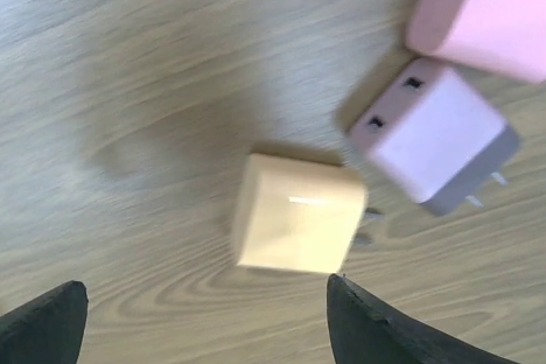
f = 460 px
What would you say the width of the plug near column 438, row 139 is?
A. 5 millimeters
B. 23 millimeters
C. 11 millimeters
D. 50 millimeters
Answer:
D. 50 millimeters
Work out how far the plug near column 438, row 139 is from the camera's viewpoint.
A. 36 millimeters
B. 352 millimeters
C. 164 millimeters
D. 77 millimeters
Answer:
C. 164 millimeters
